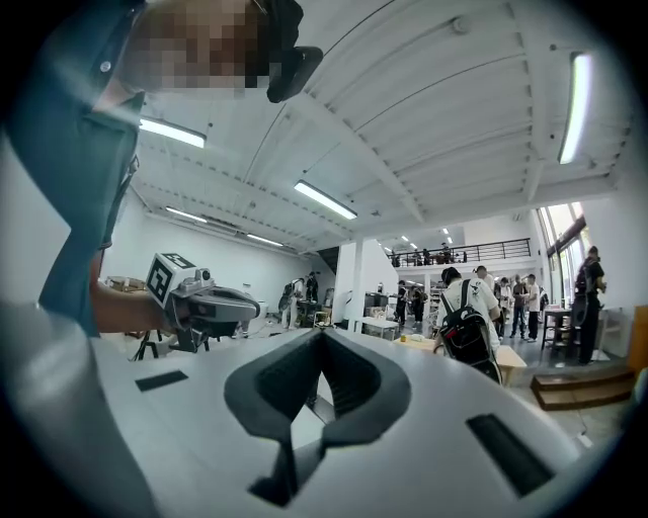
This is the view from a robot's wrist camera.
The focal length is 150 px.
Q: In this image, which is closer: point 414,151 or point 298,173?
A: Between point 414,151 and point 298,173, the one that comes first in depth is point 414,151.
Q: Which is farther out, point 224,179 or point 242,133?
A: Measured from the camera, the farther of point 224,179 and point 242,133 is point 224,179.
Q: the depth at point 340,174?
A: Measured from the camera, point 340,174 is 6.7ft away.
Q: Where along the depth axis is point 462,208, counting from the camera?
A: The camera is separated from point 462,208 by 6.7ft.
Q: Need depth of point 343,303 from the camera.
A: The camera sees point 343,303 at a depth of 14.0ft.
